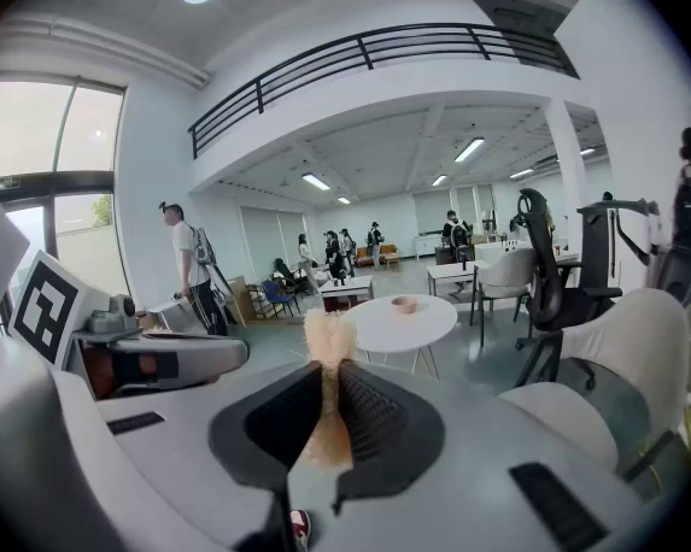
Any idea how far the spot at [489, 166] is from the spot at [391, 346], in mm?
5960 millimeters.

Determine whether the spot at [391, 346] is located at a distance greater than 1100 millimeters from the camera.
Nope.

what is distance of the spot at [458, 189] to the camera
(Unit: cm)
528.0 centimeters.

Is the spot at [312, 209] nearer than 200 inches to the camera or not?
Nope.

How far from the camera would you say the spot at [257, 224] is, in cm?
408.6 centimeters.

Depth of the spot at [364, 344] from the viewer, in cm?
59.8 centimeters.

